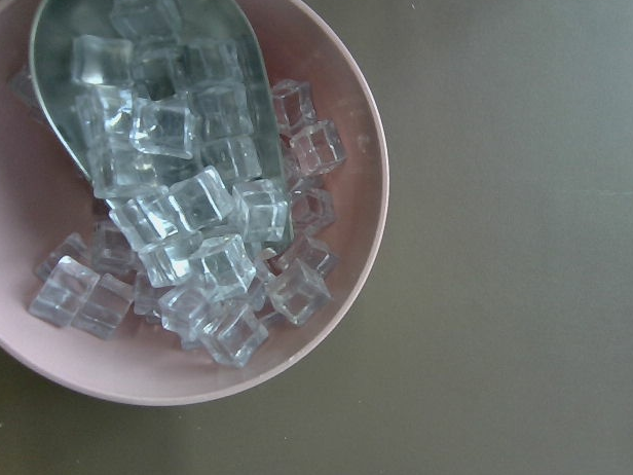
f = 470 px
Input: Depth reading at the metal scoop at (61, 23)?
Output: 0.197 m
